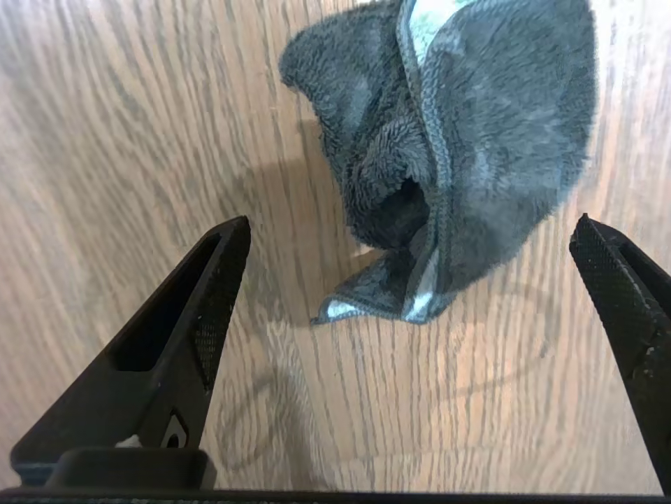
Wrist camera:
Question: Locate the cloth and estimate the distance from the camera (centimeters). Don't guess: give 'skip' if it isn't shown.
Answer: (446, 146), 15 cm

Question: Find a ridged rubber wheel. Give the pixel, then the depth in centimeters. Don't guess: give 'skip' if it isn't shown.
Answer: skip

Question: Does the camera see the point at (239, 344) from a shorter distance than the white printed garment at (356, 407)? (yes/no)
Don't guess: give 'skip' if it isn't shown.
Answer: skip

